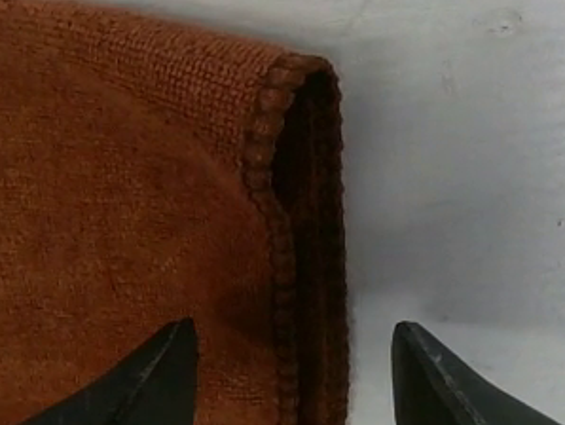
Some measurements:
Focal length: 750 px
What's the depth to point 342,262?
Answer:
About 0.151 meters.
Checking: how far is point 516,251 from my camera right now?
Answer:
About 0.145 meters.
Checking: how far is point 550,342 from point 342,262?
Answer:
About 0.046 meters.
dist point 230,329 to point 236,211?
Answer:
About 0.029 meters.
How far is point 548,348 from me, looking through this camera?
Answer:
About 0.152 meters.
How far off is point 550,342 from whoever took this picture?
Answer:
About 0.152 meters.
